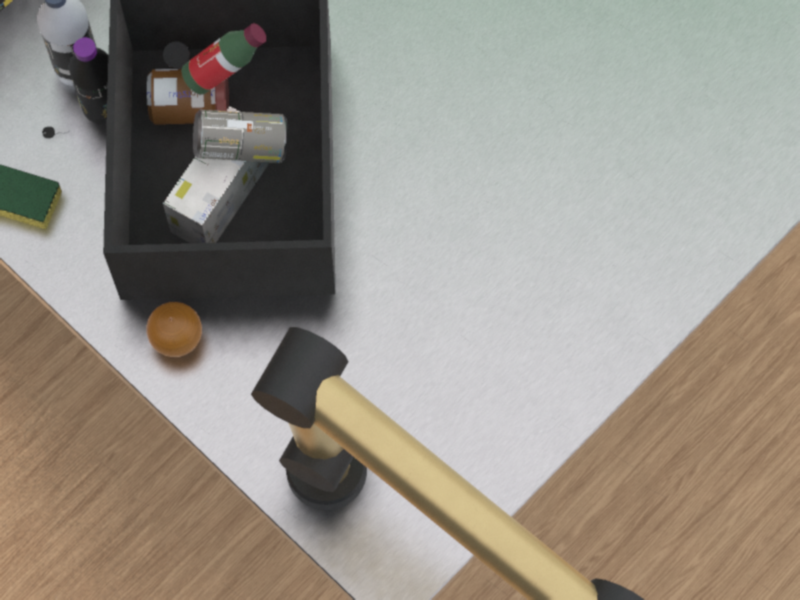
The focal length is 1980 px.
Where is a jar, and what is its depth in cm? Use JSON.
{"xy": [180, 98], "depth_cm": 278.0}
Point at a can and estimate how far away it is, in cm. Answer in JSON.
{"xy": [240, 136], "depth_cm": 266.1}
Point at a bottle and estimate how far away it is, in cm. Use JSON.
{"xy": [90, 79], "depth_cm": 272.9}
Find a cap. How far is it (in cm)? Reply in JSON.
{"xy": [176, 55], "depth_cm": 278.8}
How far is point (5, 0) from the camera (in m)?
3.211
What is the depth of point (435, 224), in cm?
279.2
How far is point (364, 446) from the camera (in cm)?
229.3
